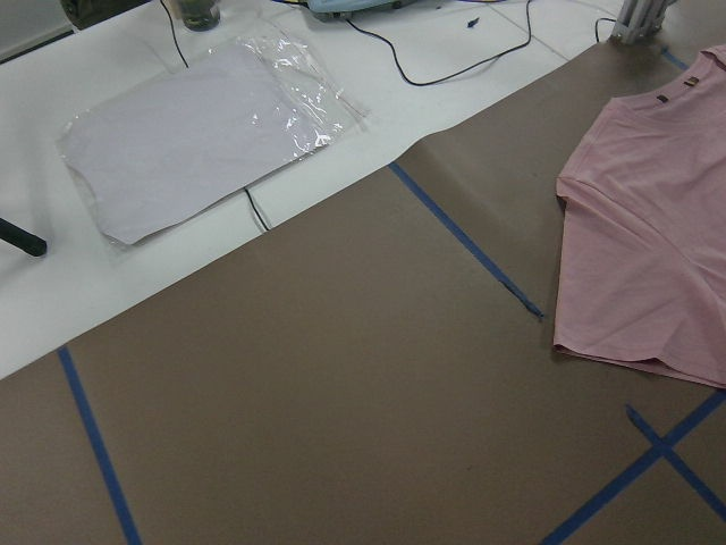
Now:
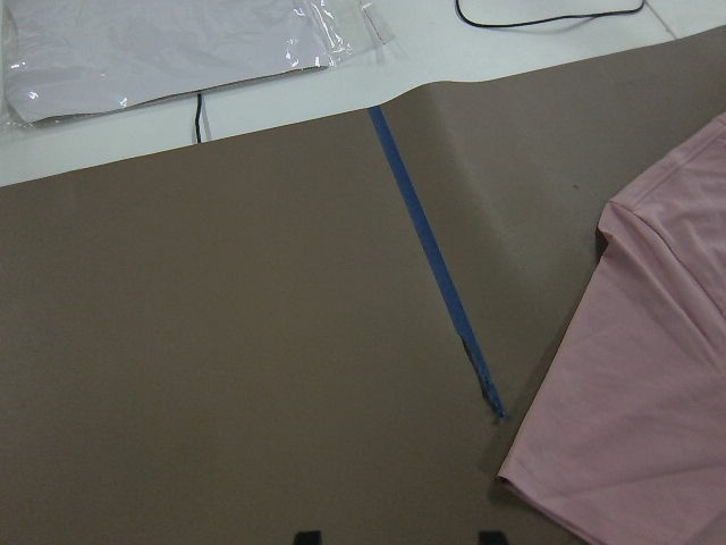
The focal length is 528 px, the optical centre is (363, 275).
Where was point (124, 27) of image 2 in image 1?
[170, 157]
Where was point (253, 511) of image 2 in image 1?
[423, 411]
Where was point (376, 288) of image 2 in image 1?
[439, 269]
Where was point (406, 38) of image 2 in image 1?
[375, 108]
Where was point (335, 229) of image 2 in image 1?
[399, 243]
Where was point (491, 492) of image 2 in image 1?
[552, 357]
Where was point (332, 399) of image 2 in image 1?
[441, 338]
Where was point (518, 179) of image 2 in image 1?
[498, 180]
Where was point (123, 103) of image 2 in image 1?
[193, 211]
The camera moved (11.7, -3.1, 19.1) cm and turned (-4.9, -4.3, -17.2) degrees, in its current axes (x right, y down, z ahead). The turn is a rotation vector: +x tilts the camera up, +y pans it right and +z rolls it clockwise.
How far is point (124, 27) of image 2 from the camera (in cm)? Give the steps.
In image 1: (170, 157)
Lens distortion: small
With the camera's turn undone = (170, 157) rotated by (4.9, 4.3, 17.2) degrees = (259, 66)
Disparity in x = 259 - 124 = 135 px
Pixels from centre = 259 - 363 = -104 px
Depth = (focal length × move right - pixels from centre × move ahead) / disparity = (528 × 11.7 - (-104) × 19.1) / 135 = (6177.6 - (-1986.4)) / 135 = 8164 / 135 = 60.5 cm
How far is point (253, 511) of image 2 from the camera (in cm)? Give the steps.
In image 1: (423, 411)
Lens distortion: small
With the camera's turn undone = (423, 411) rotated by (4.9, 4.3, 17.2) degrees = (425, 383)
Disparity in x = 425 - 253 = 172 px
Pixels from centre = 425 - 363 = 62 px
Depth = (focal length × move right - pixels from centre × move ahead) / disparity = (528 × 11.7 - 62 × 19.1) / 172 = (6177.6 - 1184.2) / 172 = 4993.4 / 172 = 29.0 cm
